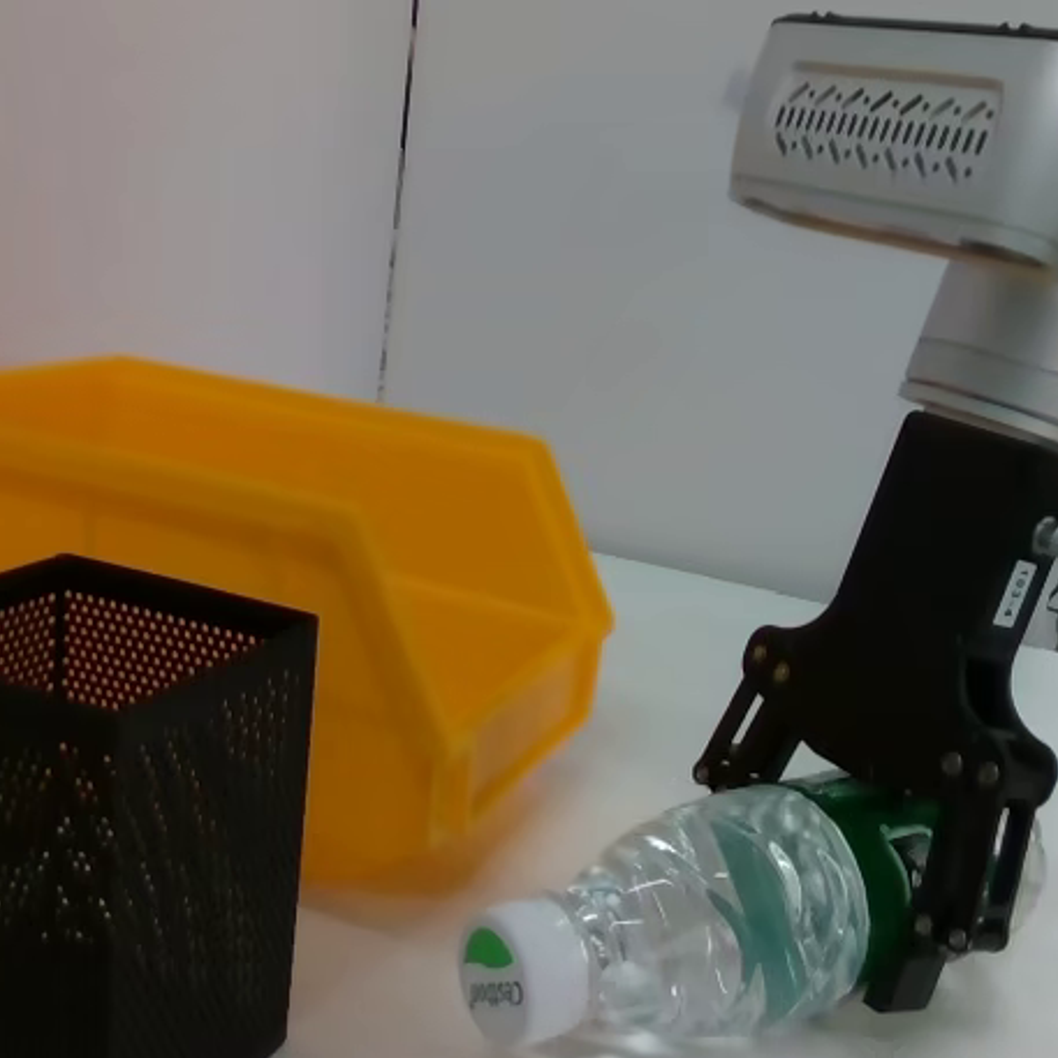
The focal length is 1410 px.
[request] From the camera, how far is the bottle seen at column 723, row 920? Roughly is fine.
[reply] 14 inches
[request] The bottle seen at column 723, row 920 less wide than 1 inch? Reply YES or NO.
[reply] NO
